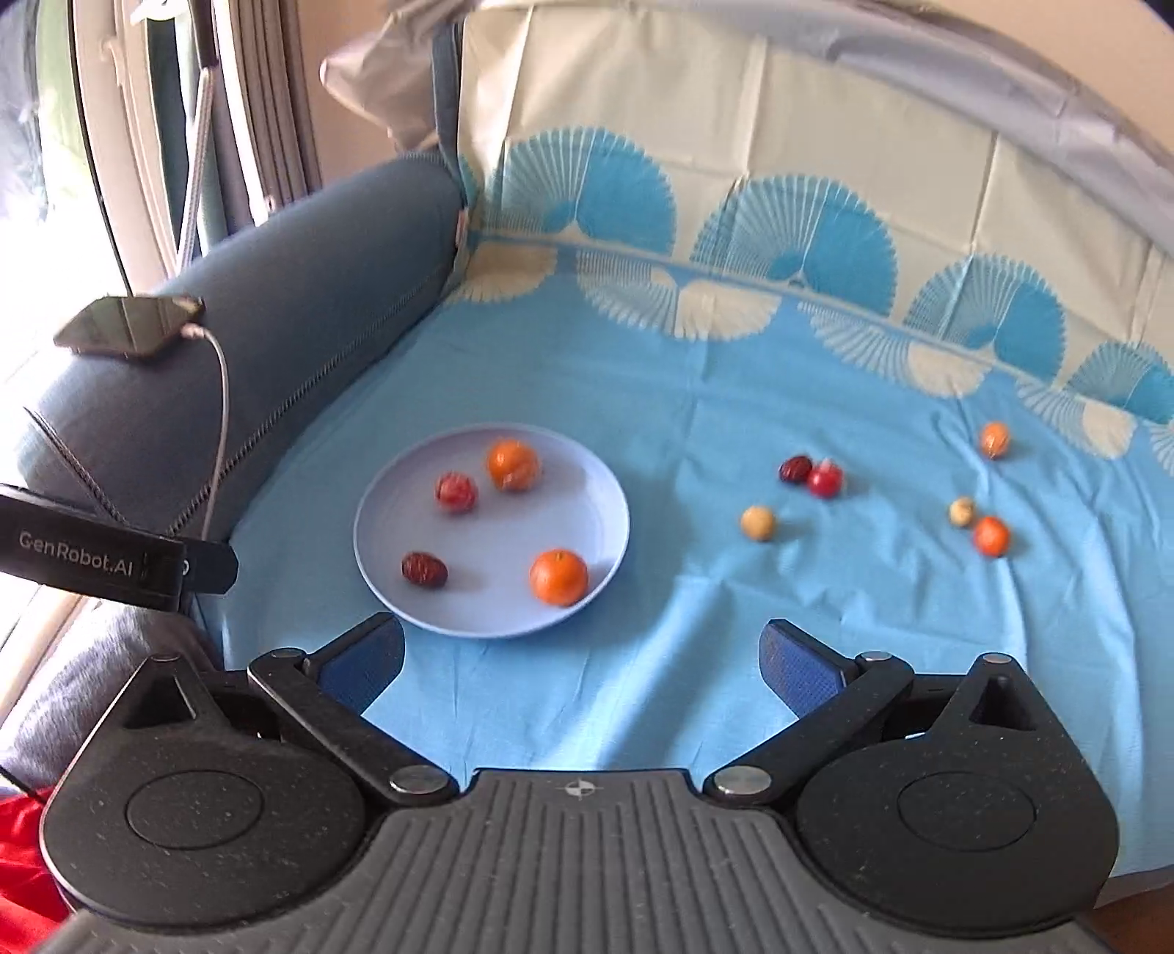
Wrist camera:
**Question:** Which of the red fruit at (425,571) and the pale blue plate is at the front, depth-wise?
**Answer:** the red fruit

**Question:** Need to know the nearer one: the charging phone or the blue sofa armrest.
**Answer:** the charging phone

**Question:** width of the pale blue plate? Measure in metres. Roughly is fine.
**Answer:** about 0.20 m

